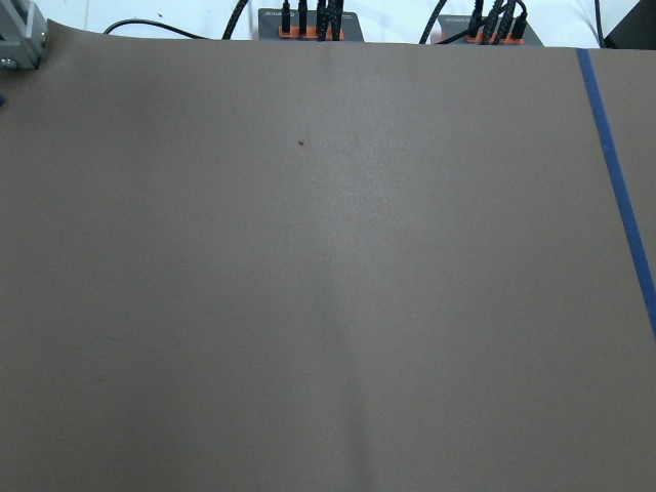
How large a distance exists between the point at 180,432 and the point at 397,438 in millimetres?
112

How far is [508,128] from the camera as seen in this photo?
32.6 centimetres

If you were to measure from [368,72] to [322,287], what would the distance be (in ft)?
0.510

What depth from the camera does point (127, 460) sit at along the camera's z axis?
232 mm

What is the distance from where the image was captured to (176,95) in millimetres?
300

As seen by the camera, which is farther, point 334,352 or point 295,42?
point 295,42

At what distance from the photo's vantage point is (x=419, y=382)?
26.4 centimetres

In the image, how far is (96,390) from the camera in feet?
0.790

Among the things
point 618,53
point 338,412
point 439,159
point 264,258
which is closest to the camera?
point 338,412

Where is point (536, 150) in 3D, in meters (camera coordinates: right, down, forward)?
(0.142, -0.064, 0.324)

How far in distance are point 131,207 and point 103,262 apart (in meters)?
0.035

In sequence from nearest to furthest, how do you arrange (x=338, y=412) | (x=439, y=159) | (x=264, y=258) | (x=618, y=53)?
1. (x=338, y=412)
2. (x=264, y=258)
3. (x=439, y=159)
4. (x=618, y=53)

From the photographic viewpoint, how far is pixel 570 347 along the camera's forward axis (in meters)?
0.281

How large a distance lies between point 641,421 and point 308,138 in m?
0.260

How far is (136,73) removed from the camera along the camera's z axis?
0.301m

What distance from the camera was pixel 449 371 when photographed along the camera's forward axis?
26.8 cm

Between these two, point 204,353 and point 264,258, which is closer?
point 204,353

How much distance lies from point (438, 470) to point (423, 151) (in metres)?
0.191

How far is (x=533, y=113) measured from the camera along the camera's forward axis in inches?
13.12

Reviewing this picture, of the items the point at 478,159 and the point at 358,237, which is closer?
the point at 358,237

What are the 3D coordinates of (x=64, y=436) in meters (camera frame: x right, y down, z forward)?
(-0.130, 0.094, 0.232)

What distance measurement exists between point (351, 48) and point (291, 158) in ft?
0.317

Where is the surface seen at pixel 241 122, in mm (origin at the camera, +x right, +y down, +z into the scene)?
(-56, -77, 300)
